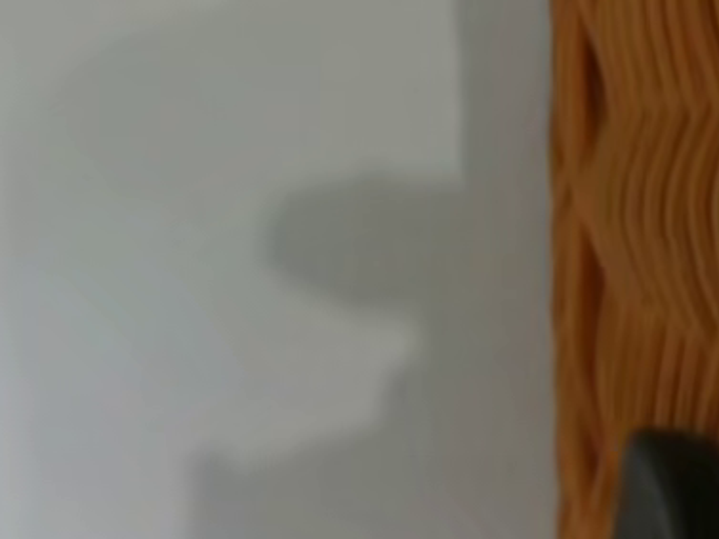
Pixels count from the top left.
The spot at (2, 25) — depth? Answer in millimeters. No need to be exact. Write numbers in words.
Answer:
Three hundred eleven millimetres
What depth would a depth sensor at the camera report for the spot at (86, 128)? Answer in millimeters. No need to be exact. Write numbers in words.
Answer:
Three hundred five millimetres
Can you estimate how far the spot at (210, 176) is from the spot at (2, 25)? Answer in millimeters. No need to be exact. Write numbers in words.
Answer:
Seventy-three millimetres
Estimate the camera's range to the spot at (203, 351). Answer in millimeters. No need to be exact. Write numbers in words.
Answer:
Two hundred ninety-six millimetres
